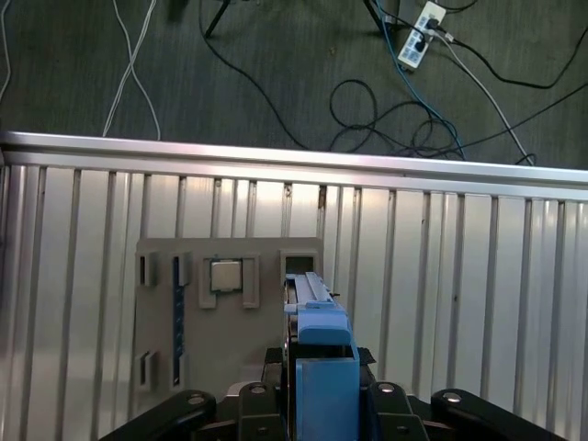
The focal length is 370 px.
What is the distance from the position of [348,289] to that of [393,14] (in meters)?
1.169

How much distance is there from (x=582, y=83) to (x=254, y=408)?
5.517ft

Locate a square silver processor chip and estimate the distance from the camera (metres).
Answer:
[224, 274], 0.395 metres

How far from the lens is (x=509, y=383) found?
1.361 feet

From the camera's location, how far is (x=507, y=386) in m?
0.415

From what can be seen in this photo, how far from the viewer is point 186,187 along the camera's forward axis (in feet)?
1.360

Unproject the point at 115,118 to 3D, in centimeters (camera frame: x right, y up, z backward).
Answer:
(-61.6, 36.9, -126.4)

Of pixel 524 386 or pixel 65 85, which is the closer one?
pixel 524 386

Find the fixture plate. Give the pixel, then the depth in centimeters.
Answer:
(230, 330), 40.2 centimeters

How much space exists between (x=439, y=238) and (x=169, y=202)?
0.311m

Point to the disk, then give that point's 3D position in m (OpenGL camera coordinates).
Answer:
(317, 309), at (0.010, -0.032, -0.139)

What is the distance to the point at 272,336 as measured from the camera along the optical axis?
40.2 centimetres

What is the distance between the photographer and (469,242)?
418 mm

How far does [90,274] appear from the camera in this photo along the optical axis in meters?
0.410

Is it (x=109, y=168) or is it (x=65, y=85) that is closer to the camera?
(x=109, y=168)

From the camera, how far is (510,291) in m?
0.417

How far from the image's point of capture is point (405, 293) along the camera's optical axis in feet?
1.364

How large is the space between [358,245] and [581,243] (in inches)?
10.28

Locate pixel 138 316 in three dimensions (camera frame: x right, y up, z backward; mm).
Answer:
(-170, -102, -401)
